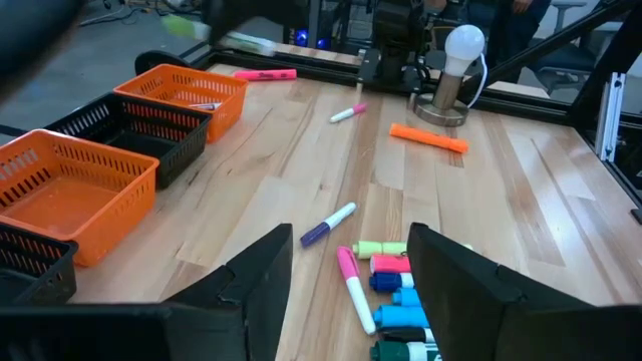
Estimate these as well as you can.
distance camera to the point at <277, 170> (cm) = 42.5
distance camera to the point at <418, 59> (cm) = 61.8
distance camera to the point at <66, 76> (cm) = 244.8
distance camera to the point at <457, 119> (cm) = 56.0
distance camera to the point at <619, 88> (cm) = 54.1
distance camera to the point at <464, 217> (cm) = 39.0
